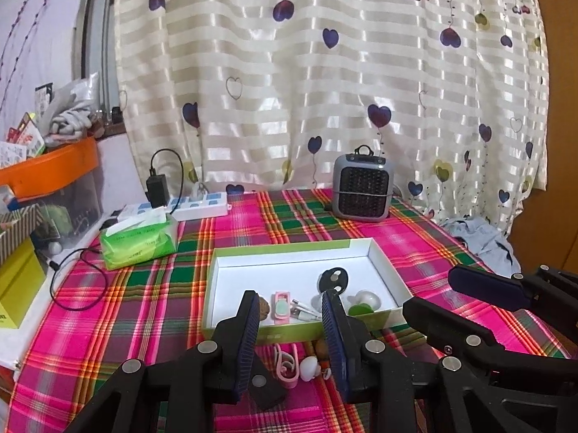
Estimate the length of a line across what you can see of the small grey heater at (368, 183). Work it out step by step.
True span ≈ 12.5 cm
Edge pixels: (331, 181), (395, 185)
Span in pixels = √((395 - 331)² + (185 - 181)²) = 64 px
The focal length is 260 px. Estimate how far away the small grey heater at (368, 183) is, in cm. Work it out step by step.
Distance = focal length · true span / span in pixels = 260 · 12.5 / 64 = 50.8 cm
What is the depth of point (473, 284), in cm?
12.5
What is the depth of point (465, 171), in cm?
71.0
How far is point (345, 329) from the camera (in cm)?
8.8
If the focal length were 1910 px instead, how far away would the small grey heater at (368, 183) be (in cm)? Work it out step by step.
Distance = focal length · true span / span in pixels = 1910 · 12.5 / 64 = 373.0 cm
